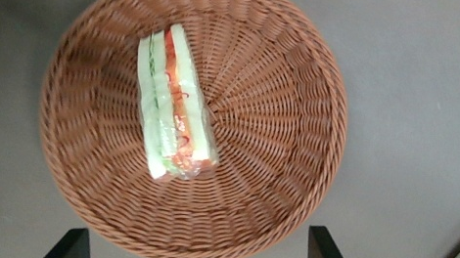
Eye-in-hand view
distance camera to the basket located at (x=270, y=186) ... 427 mm
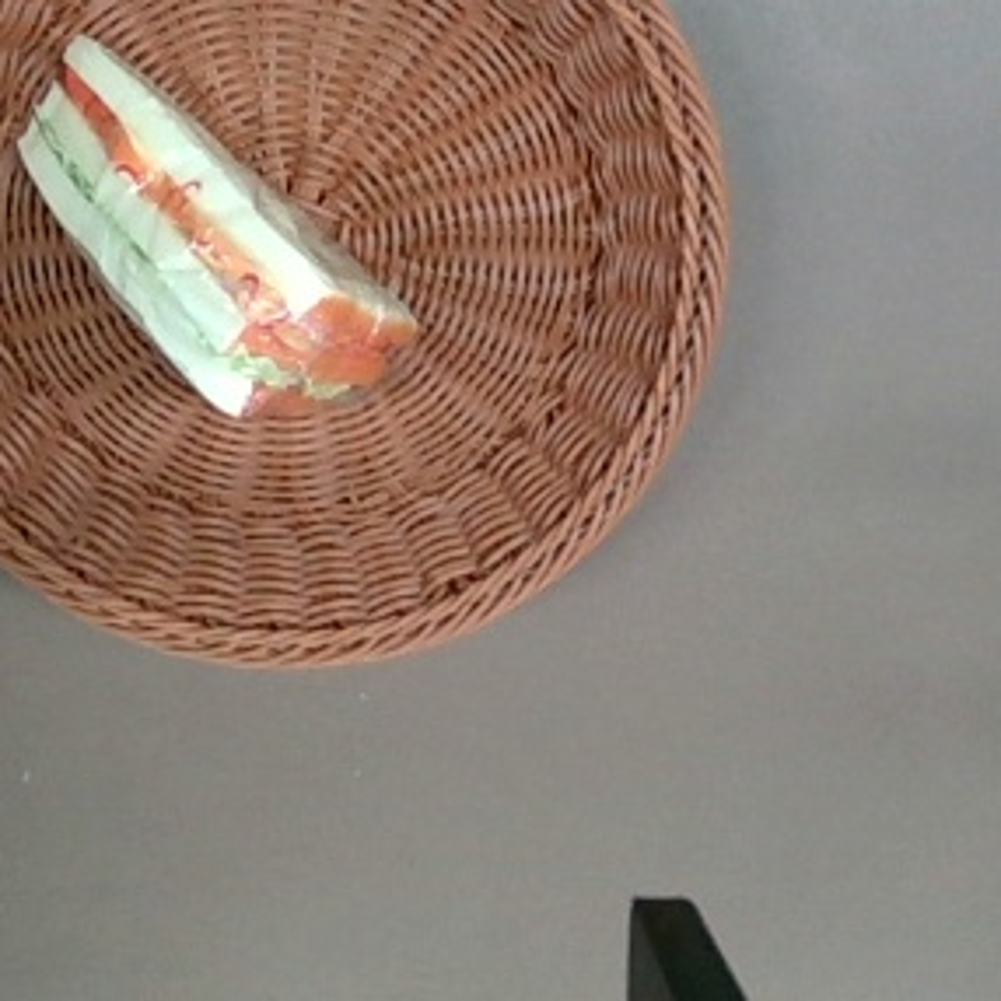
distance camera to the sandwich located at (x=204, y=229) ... 397 mm
